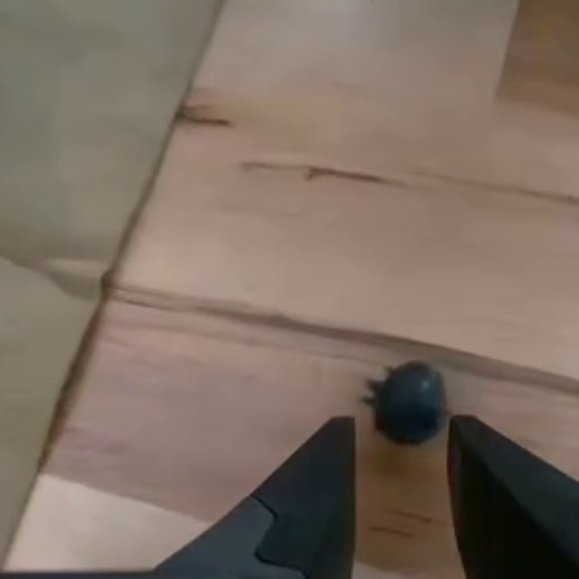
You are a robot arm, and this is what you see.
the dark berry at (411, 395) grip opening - 15mm
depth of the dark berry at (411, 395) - 117mm
